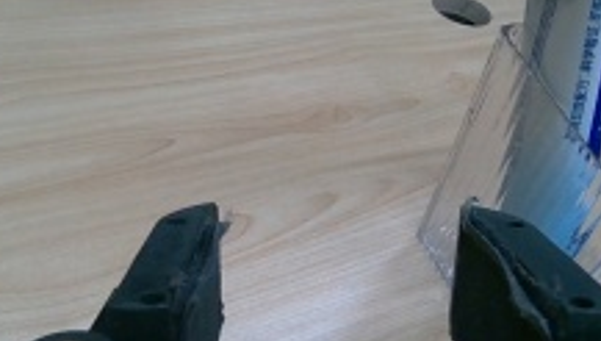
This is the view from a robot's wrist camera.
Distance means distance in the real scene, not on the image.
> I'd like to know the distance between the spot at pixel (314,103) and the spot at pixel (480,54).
15.4 cm.
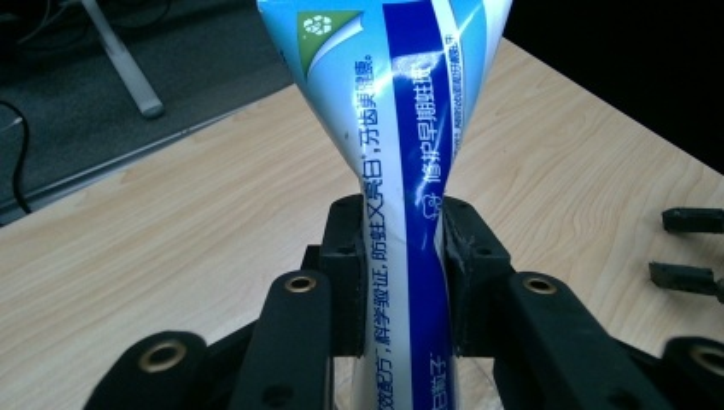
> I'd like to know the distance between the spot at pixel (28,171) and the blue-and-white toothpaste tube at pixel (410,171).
140.0 cm.
